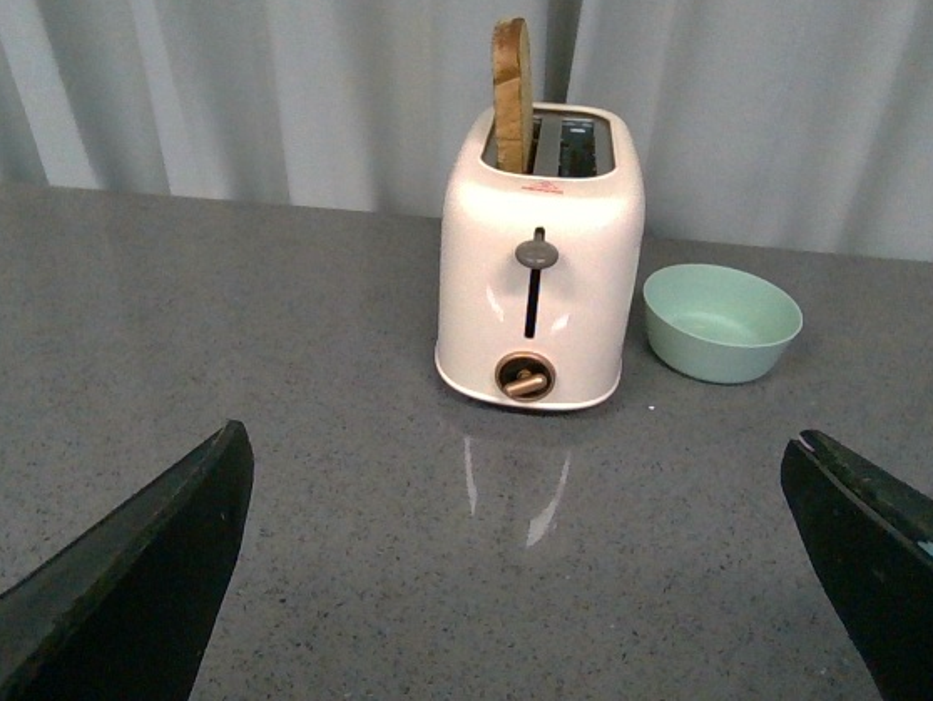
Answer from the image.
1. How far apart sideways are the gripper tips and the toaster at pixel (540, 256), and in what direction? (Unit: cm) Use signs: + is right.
4.0
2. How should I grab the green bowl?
Pinch it gently by the rim, with one finger inside and one outside.
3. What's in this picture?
A cream toaster with a slice of bread sticking out of one slot sits on a speckled grey countertop beside a light green bowl, with dark gripper fingers in the foreground.
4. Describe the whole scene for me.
A speckled grey counter runs back to a pale curtain, with a cream toaster near the back holding a slice of bread upright in its left slot. A light green bowl sits just to the right of the toaster, and it looks empty. Two dark gripper fingers come in from the lower left and lower right, with nothing between them.
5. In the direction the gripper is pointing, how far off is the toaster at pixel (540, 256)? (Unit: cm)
25.3
